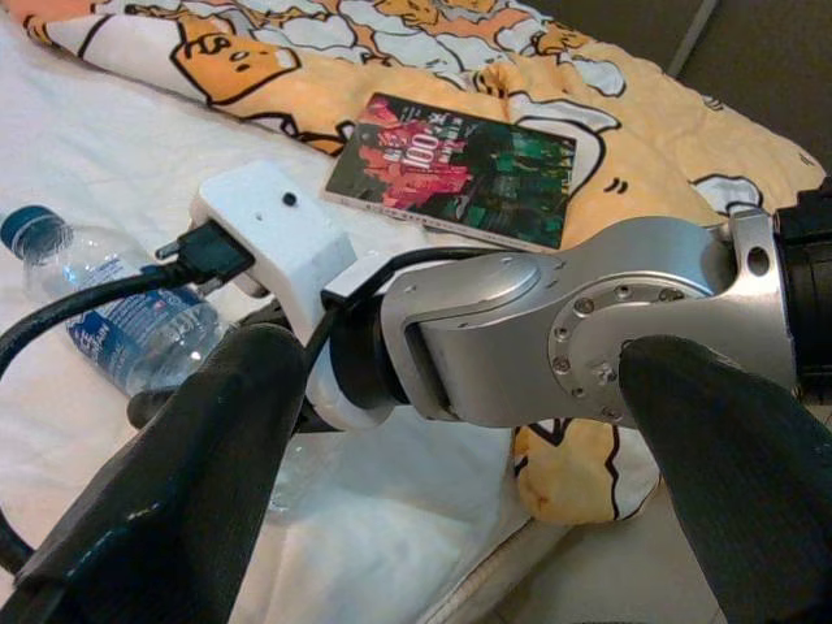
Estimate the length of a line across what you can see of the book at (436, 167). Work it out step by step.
True size ≈ 20.3 cm
Endpoints: (345, 146), (568, 199)
Size in pixels = √((568 - 345)² + (199 - 146)²) = 229 px
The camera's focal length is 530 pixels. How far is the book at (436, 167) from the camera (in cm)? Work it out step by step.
Distance = focal length × true size / size in pixels = 530 × 20.3 / 229 = 47.0 cm
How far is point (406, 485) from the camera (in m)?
0.31
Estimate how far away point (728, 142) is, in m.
0.65
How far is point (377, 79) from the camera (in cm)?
54.6
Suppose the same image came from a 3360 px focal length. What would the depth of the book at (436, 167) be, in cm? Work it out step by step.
Distance = focal length × true size / size in pixels = 3360 × 20.3 / 229 = 297.9 cm
